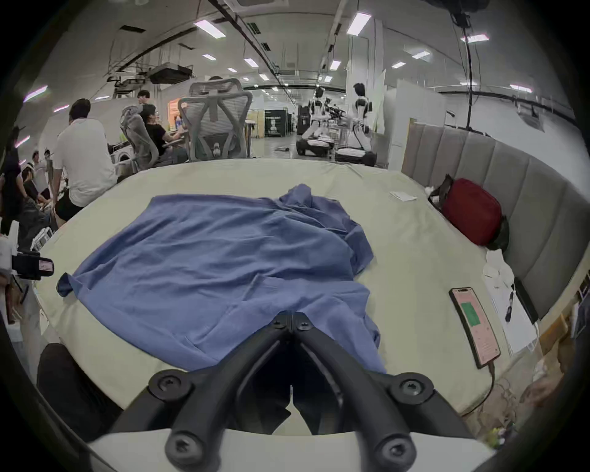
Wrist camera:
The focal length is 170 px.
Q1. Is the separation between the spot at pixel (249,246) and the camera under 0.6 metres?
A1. Yes

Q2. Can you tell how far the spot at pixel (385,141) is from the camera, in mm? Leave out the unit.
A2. 2659

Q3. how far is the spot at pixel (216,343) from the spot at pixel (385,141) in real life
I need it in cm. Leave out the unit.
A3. 359.5

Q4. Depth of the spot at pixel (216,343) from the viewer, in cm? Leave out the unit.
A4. 16.2

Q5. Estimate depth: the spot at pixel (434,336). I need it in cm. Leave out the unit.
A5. 17.0

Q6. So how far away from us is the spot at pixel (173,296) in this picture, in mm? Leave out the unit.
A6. 210

